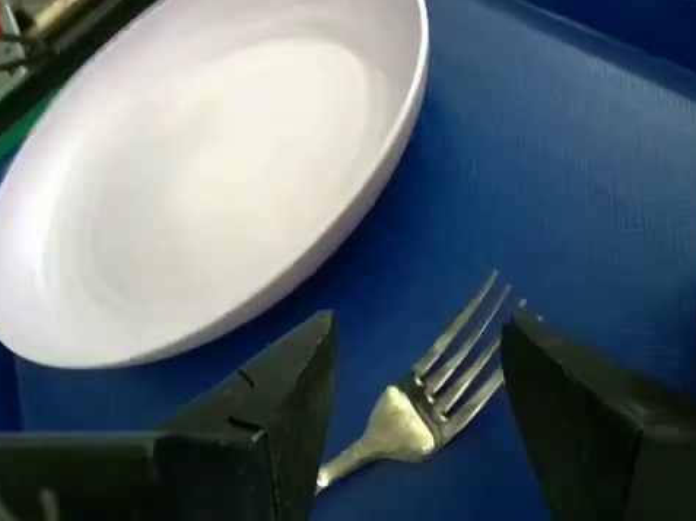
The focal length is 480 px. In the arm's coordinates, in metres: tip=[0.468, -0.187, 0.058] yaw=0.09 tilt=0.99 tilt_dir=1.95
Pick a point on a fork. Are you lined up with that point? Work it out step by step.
Fork: pixel (418, 421)
Spot straight below the gripper: (480, 392)
Error right in the image ≈ -0.021 m
Error up in the image ≈ -0.006 m
Image right, in the arm's axes = (cos(yaw), sin(yaw)) = (cos(0.09), sin(0.09)) = (0.996, 0.090)
Image up, in the arm's axes = (-sin(yaw), cos(yaw)) = (-0.090, 0.996)
Move = error right × image right + error up × image up = -0.021 × (0.996, 0.090) + (-0.006) × (-0.090, 0.996) = (-0.020, -0.008) m
Target = tip + move = (0.468, -0.187) + (-0.020, -0.008) = (0.448, -0.195) m
Distance to move = √((-0.020)² + (-0.008)²) = 0.022 m
Lined up (within 0.02 m)? 0.022 ≥ 0.02, so no
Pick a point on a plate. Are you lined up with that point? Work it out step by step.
Plate: pixel (203, 165)
Spot straight below the gripper: (480, 392)
Error right in the image ≈ -0.131 m
Error up in the image ≈ 0.130 m
Image right, in the arm's axes = (cos(yaw), sin(yaw)) = (cos(0.09), sin(0.09)) = (0.996, 0.090)
Image up, in the arm's axes = (-sin(yaw), cos(yaw)) = (-0.090, 0.996)
Move = error right × image right + error up × image up = -0.131 × (0.996, 0.090) + 0.130 × (-0.090, 0.996) = (-0.142, 0.118) m
Target = tip + move = (0.468, -0.187) + (-0.142, 0.118) = (0.326, -0.069) m
Distance to move = √((-0.142)² + 0.118²) = 0.185 m
Lined up (within 0.02 m)? 0.185 ≥ 0.02, so no
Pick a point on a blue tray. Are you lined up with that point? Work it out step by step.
Blue tray: pixel (550, 186)
Spot straight below the gripper: (480, 392)
Error right in the image ≈ 0.033 m
Error up in the image ≈ 0.070 m
Image right, in the arm's axes = (cos(yaw), sin(yaw)) = (cos(0.09), sin(0.09)) = (0.996, 0.090)
Image up, in the arm's axes = (-sin(yaw), cos(yaw)) = (-0.090, 0.996)
Move = error right × image right + error up × image up = 0.033 × (0.996, 0.090) + 0.070 × (-0.090, 0.996) = (0.027, 0.073) m
Target = tip + move = (0.468, -0.187) + (0.027, 0.073) = (0.495, -0.114) m
Distance to move = √(0.027² + 0.073²) = 0.078 m
Lined up (within 0.02 m)? 0.078 ≥ 0.02, so no
